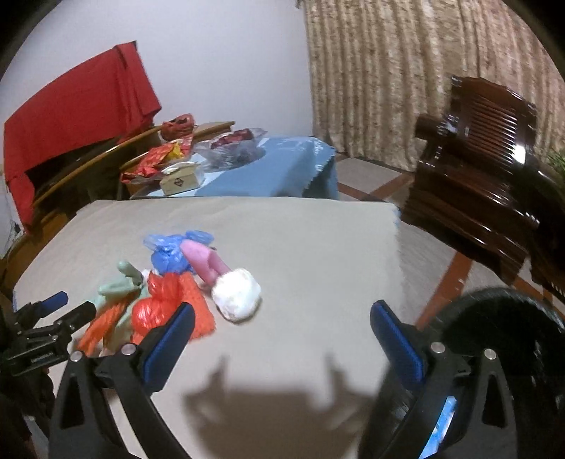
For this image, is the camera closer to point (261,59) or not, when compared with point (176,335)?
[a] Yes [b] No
b
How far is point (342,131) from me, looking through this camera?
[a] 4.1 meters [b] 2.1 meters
b
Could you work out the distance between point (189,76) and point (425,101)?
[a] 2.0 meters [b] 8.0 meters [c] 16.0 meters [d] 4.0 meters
a
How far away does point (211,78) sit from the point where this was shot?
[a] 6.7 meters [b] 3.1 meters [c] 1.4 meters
c
